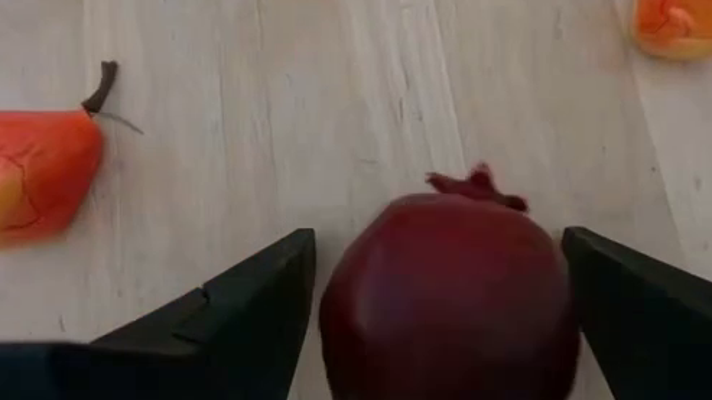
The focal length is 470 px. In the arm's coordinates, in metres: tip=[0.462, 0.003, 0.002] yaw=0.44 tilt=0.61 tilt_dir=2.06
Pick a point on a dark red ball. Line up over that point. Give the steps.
Dark red ball: at (449, 302)
Spot straight below the gripper: (437, 246)
Error right in the image: about 0.000 m
Error up in the image: about -0.012 m
Image right, in the arm's axes = (cos(yaw), sin(yaw)) = (cos(0.44), sin(0.44)) = (0.905, 0.426)
Image up, in the arm's axes = (-sin(yaw), cos(yaw)) = (-0.426, 0.905)
Move = error right * image right + error up * image up = 0.000 * (0.905, 0.426) + (-0.012) * (-0.426, 0.905) = (0.005, -0.011) m
Target = tip + move = (0.462, 0.003) + (0.005, -0.011) = (0.467, -0.008) m
Distance to move = sqrt(0.005^2 + (-0.011)^2) = 0.012 m
Already lined up (within 0.02 m)? 0.012 < 0.02, so yes
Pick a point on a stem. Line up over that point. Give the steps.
Stem: at (104, 84)
Spot straight below the gripper: (437, 246)
Error right in the image: about -0.084 m
Error up in the image: about 0.040 m
Image right, in the arm's axes = (cos(yaw), sin(yaw)) = (cos(0.44), sin(0.44)) = (0.905, 0.426)
Image up, in the arm's axes = (-sin(yaw), cos(yaw)) = (-0.426, 0.905)
Move = error right * image right + error up * image up = -0.084 * (0.905, 0.426) + 0.040 * (-0.426, 0.905) = (-0.093, 0.000) m
Target = tip + move = (0.462, 0.003) + (-0.093, 0.000) = (0.369, 0.003) m
Distance to move = sqrt((-0.093)^2 + 0.000^2) = 0.093 m
Already lined up (within 0.02 m)? 0.093 >= 0.02, so no
